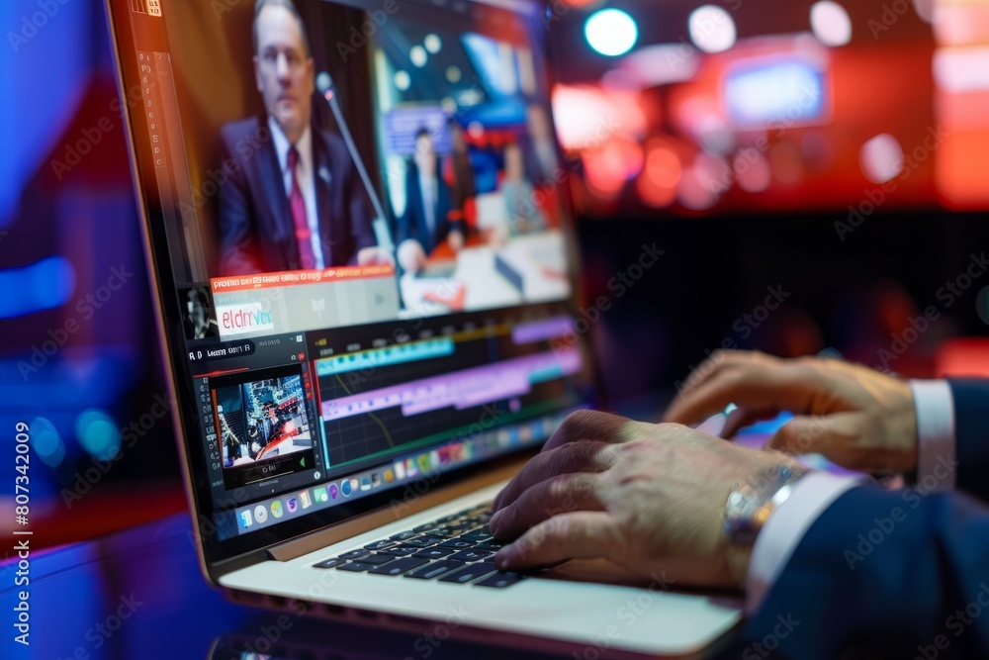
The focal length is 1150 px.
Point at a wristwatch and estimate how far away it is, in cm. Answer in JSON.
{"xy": [755, 511], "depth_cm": 61.2}
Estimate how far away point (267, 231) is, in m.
0.761
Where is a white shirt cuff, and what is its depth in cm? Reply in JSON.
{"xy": [790, 530], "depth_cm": 60.0}
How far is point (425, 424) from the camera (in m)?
0.861
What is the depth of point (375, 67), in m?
0.872
